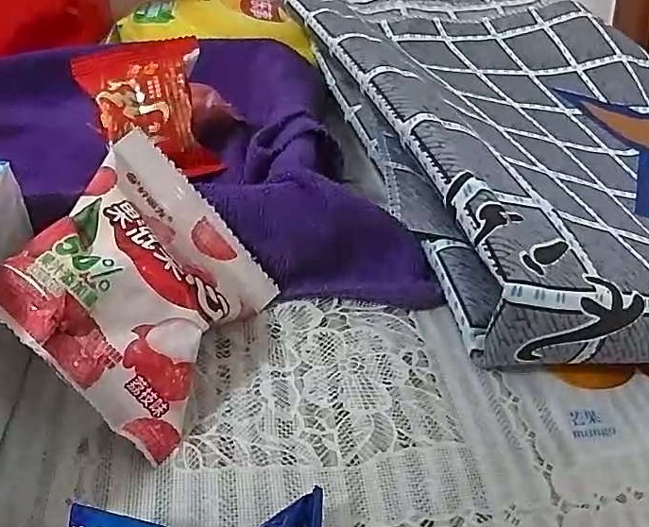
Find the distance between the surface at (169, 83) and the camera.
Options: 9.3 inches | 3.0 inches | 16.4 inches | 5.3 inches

9.3 inches

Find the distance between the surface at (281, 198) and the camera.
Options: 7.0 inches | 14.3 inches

7.0 inches

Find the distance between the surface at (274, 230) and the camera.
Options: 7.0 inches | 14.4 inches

7.0 inches

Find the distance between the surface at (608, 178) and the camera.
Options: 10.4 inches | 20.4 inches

10.4 inches

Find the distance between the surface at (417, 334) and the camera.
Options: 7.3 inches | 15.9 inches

7.3 inches

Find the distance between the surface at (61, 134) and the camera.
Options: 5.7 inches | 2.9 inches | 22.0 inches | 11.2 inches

11.2 inches

